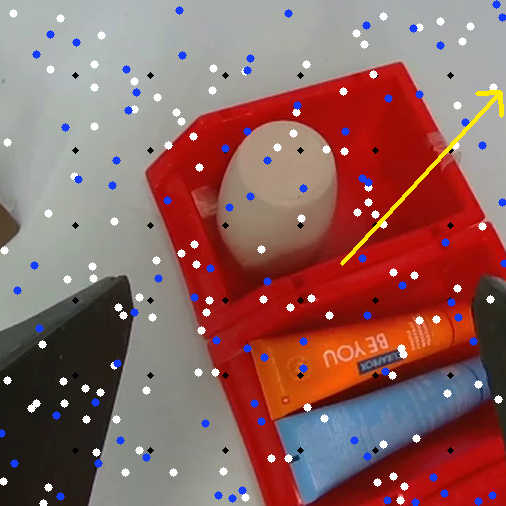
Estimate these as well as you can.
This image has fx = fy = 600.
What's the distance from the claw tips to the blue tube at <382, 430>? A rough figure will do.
Approximately 9in.
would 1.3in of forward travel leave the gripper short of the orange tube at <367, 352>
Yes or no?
Yes.
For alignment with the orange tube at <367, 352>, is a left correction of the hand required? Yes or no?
No.
